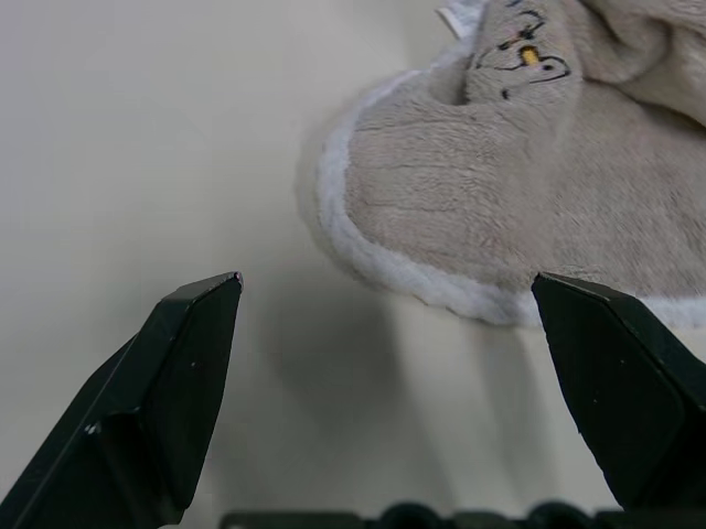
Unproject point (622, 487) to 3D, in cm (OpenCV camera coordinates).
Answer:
(4.4, 3.6, 7.0)

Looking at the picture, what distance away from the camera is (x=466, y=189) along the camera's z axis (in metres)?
0.134

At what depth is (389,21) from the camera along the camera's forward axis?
7.32 inches

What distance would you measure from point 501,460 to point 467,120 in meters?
0.100

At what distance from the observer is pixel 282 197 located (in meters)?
0.140

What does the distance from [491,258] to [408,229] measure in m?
0.027

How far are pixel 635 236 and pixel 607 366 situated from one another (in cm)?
8.7

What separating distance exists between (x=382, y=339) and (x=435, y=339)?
0.016 meters

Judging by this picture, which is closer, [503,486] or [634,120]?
[503,486]

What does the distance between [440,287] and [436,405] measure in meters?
0.034

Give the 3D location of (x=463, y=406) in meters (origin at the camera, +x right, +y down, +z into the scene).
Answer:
(0.032, 0.039, 0.123)

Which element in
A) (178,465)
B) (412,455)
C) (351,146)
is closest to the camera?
(178,465)

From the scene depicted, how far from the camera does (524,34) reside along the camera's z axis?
0.141 m

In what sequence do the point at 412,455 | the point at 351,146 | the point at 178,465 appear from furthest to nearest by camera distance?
the point at 351,146 > the point at 412,455 > the point at 178,465

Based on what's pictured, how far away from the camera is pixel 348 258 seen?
13.1 centimetres

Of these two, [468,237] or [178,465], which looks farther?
[468,237]

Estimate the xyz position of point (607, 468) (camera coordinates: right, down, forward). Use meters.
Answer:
(0.044, 0.035, 0.074)

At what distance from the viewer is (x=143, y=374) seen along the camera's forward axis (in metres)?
0.062

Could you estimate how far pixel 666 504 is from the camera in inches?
2.46

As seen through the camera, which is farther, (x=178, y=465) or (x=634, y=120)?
(x=634, y=120)

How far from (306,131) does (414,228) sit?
52mm

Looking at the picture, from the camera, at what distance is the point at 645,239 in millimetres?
141

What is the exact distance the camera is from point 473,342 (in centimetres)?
12.9
